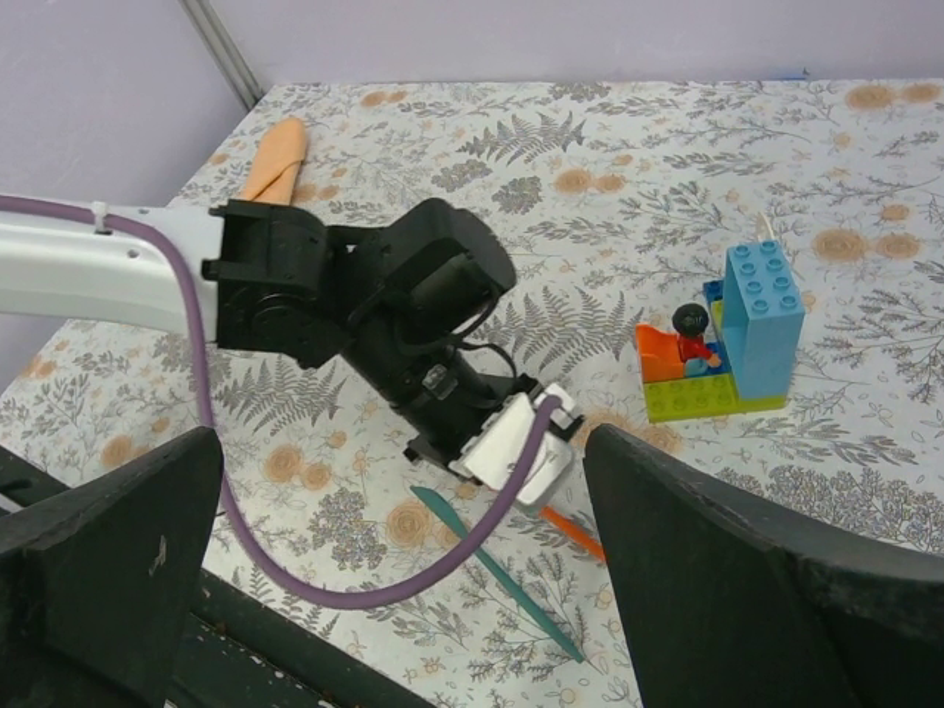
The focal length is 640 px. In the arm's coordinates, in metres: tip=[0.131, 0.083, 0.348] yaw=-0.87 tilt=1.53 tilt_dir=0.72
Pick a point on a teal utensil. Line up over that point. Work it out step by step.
Teal utensil: at (428, 494)
Spot straight below the gripper: (589, 697)
Gap right in the picture ~ -0.106 m
Gap up in the picture ~ 0.159 m
Picture right, in the arm's axes = (cos(yaw), sin(yaw)) = (cos(-0.87), sin(-0.87)) = (0.645, -0.764)
Picture up, in the arm's axes = (-sin(yaw), cos(yaw)) = (0.764, 0.645)
Move = gap right * picture right + gap up * picture up = -0.106 * (0.645, -0.764) + 0.159 * (0.764, 0.645) = (0.053, 0.184) m
New position = tip + move = (0.131, 0.083) + (0.053, 0.184) = (0.184, 0.267) m
Distance to move = sqrt(0.053**2 + 0.184**2) = 0.191 m
Already lined up (within 0.02 m)? 0.191 >= 0.02, so no
